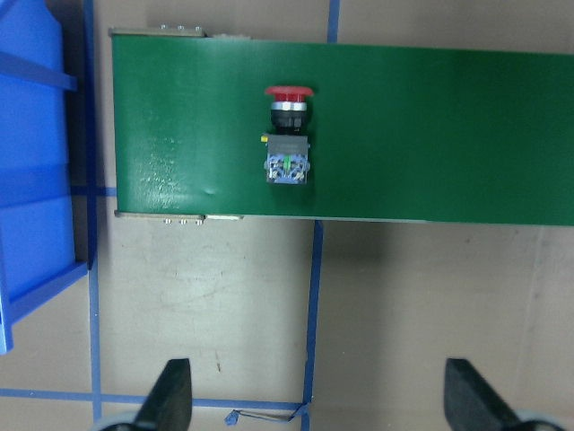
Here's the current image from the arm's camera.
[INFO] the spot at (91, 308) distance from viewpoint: 0.458 m
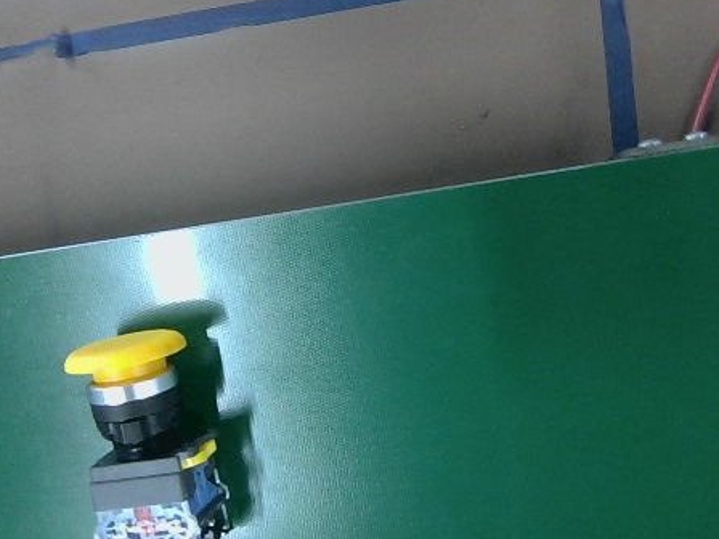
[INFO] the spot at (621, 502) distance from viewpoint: 0.243 m
